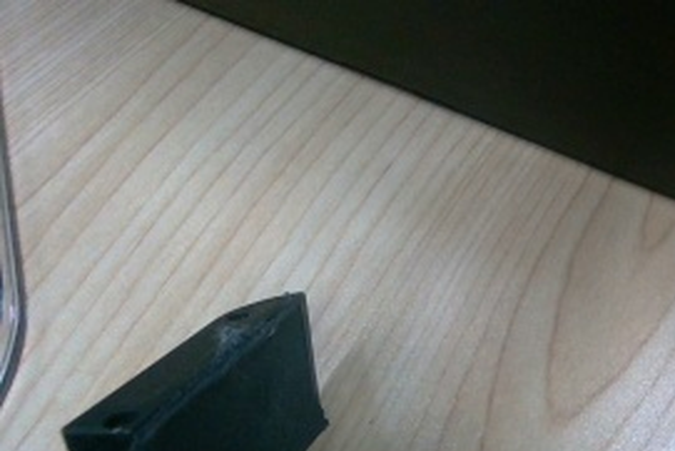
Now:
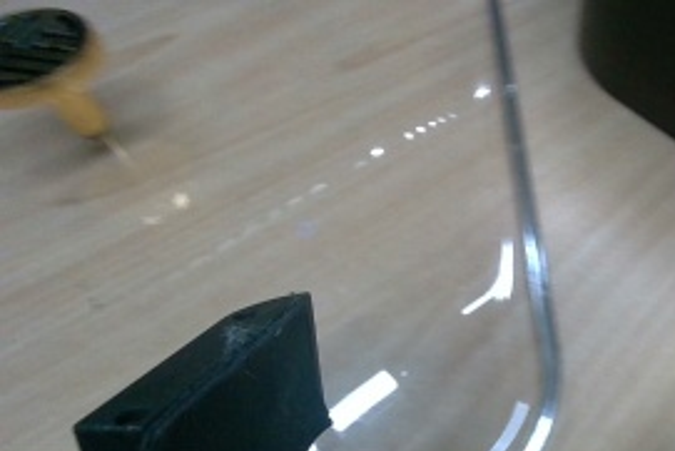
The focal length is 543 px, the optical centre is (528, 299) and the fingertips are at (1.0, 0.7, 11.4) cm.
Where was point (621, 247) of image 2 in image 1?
[123, 148]
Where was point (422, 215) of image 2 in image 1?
out of view
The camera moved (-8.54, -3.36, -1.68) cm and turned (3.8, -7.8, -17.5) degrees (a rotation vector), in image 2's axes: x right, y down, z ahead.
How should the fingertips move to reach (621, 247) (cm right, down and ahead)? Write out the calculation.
Match in image 1: (123, 148)
Lens distortion: small
Corrected for the turn = (123, 148) rotated by (-3.8, 7.8, 17.5) degrees = (285, 103)
Shift in x = 285 - 621 = -336 px
Pixels from centre = 285 - 528 = -243 px
Depth = (focal length × move right - pixels from centre × move ahead) / shift = (543 × (-8.54) - (-243) × (-1.68)) / (-336) = (-4637.22 - 408.24) / (-336) = -5045.46 / (-336) = 15.0 cm
Right of the camera = (x - centre x) × depth / focal length = (621 - 528) × 15.0 / 543 = 2.6 cm
Down from the camera = (y - centre y) × depth / focal length = (247 - 299) × 15.0 / 543 = -1.4 cm
From the fingertips = (right, down, depth) - fingertips = (2.6, -1.4, 15.0) - (1.0, 0.7, 11.4) = (1.6, -2.1, 3.6) cm
Between the fingers? no
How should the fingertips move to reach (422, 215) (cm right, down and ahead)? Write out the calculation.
Match in image 1: out of view, so can't triangulate
Depth ≈ 15.3 cm
Right of the camera = (x - centre x) × depth / focal length = (422 - 528) × 15.3 / 543 = -3.0 cm
Down from the camera = (y - centre y) × depth / focal length = (215 - 299) × 15.3 / 543 = -2.4 cm
From the fingertips = (right, down, depth) - fingertips = (-3.0, -2.4, 15.3) - (1.0, 0.7, 11.4) = (-4.0, -3.1, 3.9) cm
Between the fingers? no
